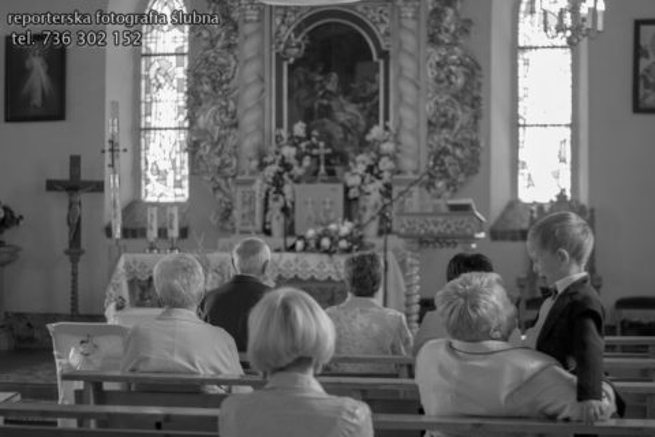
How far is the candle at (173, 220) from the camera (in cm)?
1110.9
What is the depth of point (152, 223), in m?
11.156
